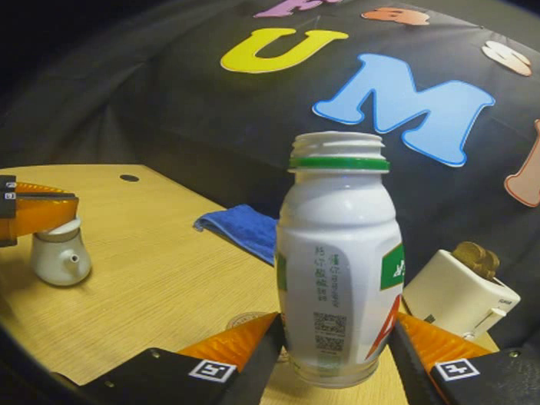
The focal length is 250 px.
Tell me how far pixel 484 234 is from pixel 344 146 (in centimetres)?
55.4

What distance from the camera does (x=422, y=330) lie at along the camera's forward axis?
9.2 cm

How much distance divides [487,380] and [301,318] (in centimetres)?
8.2

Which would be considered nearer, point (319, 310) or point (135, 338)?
point (319, 310)

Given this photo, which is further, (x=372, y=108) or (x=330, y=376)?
(x=372, y=108)

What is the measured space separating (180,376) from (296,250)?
69 millimetres

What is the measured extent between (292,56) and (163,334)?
67.6cm

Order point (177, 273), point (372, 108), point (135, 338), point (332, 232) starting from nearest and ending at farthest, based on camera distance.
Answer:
1. point (332, 232)
2. point (135, 338)
3. point (177, 273)
4. point (372, 108)

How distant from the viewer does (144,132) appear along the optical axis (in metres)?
0.755

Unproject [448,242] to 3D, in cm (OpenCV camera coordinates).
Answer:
(39.0, 8.6, 45.0)

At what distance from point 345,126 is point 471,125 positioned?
0.288m

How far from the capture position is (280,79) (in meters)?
0.574

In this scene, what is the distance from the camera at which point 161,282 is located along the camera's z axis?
266mm

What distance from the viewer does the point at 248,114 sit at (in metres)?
0.621

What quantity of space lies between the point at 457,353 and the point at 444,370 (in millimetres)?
23

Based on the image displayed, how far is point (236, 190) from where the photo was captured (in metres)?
0.660

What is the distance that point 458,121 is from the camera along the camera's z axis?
0.419 meters

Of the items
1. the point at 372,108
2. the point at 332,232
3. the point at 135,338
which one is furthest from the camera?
the point at 372,108

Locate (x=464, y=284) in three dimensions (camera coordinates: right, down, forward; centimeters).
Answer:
(29.4, 13.3, 28.3)

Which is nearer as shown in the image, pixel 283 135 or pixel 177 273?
pixel 177 273

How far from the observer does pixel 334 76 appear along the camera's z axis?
0.521m

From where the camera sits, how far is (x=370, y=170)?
8.9cm

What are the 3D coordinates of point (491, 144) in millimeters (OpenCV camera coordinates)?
(467, -178, 391)
